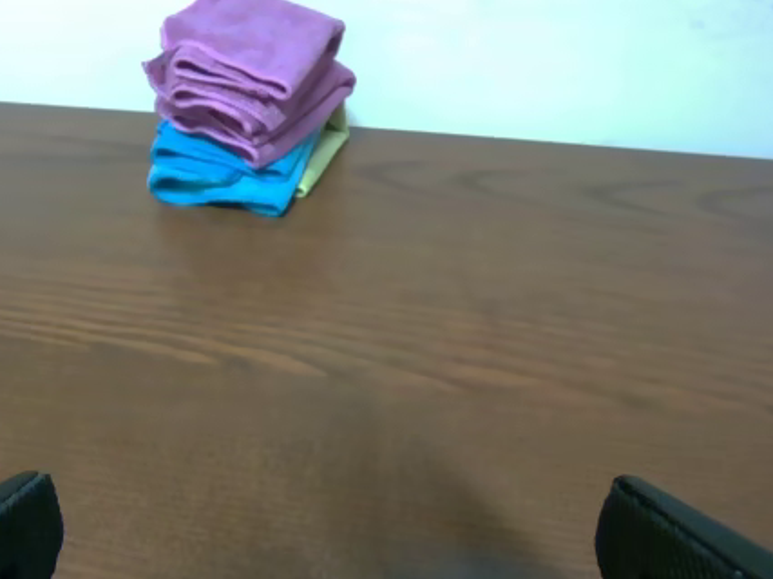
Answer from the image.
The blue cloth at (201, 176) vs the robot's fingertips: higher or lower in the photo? The blue cloth at (201, 176) is higher in the photo.
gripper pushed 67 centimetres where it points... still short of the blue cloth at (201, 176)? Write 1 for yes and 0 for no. 0
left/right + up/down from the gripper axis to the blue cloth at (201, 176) Go 95 millimetres left and 43 millimetres down.
